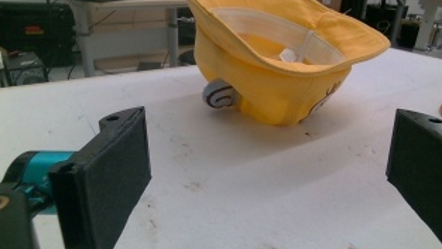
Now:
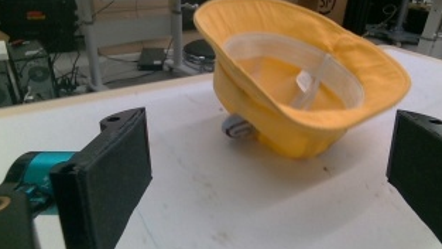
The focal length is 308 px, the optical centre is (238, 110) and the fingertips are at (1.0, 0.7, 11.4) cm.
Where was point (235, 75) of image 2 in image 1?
[210, 25]
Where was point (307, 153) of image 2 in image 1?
[288, 117]
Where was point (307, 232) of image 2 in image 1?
[284, 183]
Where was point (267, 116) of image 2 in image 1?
[245, 71]
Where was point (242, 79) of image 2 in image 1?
[216, 28]
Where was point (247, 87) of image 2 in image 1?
[223, 37]
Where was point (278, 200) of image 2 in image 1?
[257, 157]
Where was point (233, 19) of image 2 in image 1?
out of view
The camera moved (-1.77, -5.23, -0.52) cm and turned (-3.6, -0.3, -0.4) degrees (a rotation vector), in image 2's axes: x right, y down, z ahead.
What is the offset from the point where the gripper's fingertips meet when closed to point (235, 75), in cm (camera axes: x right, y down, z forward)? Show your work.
Match in image 1: (210, 25)
Lens distortion: small
Without the rotation = (210, 25) rotated by (3.6, 0.3, 0.4) degrees = (212, 4)
Parallax in y = 4 - 75 = -71 px
Pixels from centre = 4 - 110 = -106 px
Depth = (focal length * move down - pixels from centre * move ahead) / parallax = (308 * (-5.23) - (-106) * (-0.52)) / (-71) = (-1610.84 - 55.12) / (-71) = -1665.96 / (-71) = 23.5 cm
Right of the camera = (x - centre x) * depth / focal length = (235 - 238) * 23.5 / 308 = -0.2 cm
Down from the camera = (y - centre y) * depth / focal length = (75 - 110) * 23.5 / 308 = -2.7 cm
Offset = (right, down, depth) - fingertips = (-0.2, -2.7, 23.5) - (1.0, 0.7, 11.4) = (-1.2, -3.4, 12.1) cm
Would the fingertips close on that exact spot? no
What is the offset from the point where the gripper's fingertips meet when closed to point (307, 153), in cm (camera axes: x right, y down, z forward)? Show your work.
Match in image 1: (288, 117)
Lens distortion: small
Without the rotation = (288, 117) rotated by (3.6, 0.3, 0.4) degrees = (290, 98)
Parallax in y = 98 - 153 = -55 px
Pixels from centre = 98 - 110 = -12 px
Depth = (focal length * move down - pixels from centre * move ahead) / parallax = (308 * (-5.23) - (-12) * (-0.52)) / (-55) = (-1610.84 - 6.24) / (-55) = -1617.08 / (-55) = 29.4 cm
Right of the camera = (x - centre x) * depth / focal length = (307 - 238) * 29.4 / 308 = 6.6 cm
Down from the camera = (y - centre y) * depth / focal length = (153 - 110) * 29.4 / 308 = 4.1 cm
Offset = (right, down, depth) - fingertips = (6.6, 4.1, 29.4) - (1.0, 0.7, 11.4) = (5.6, 3.4, 18.0) cm
Would the fingertips close on that exact spot? no
